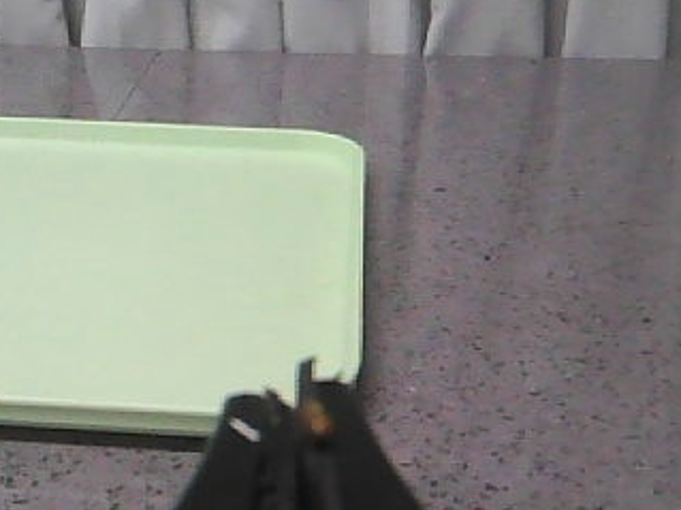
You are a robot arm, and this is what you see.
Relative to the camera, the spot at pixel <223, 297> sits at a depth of 38.4cm.
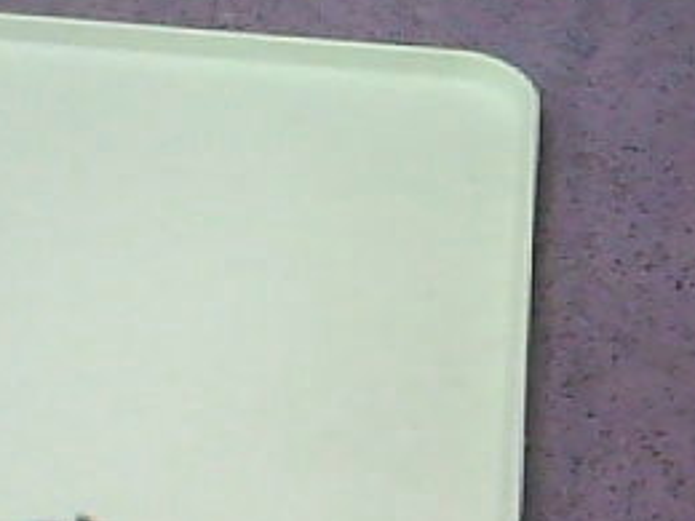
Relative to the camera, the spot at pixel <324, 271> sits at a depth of 44.4cm.
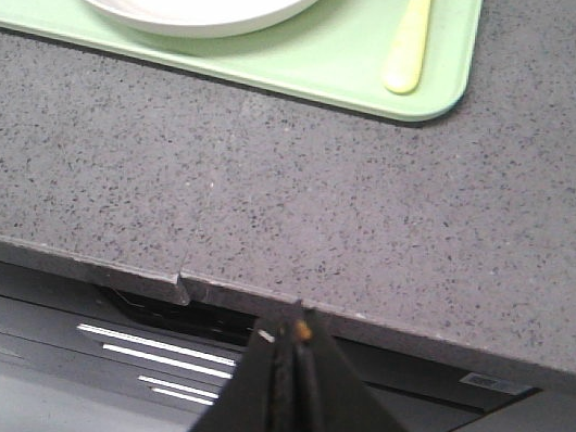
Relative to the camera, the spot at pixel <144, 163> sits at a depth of 31.4cm.
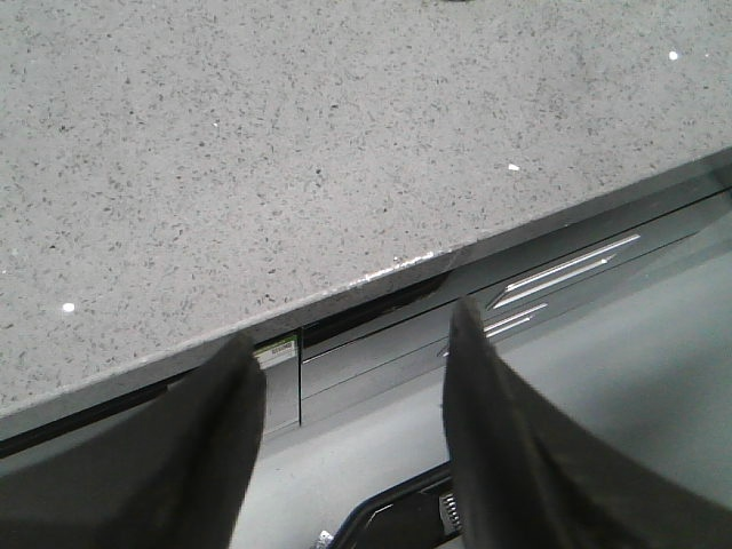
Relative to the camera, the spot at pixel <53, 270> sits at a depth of 25.5cm.
